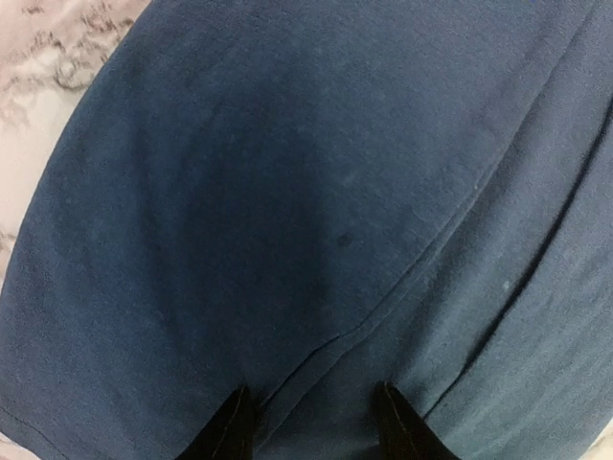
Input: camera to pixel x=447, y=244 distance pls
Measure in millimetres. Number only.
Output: 80
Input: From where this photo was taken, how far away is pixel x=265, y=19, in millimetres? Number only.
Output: 72
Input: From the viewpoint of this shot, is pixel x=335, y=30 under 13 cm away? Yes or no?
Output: yes
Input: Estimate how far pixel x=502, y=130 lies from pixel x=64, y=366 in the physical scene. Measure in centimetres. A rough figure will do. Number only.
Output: 16
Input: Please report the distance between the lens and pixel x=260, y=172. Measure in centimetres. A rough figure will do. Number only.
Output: 8
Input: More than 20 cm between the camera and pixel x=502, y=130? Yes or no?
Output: no
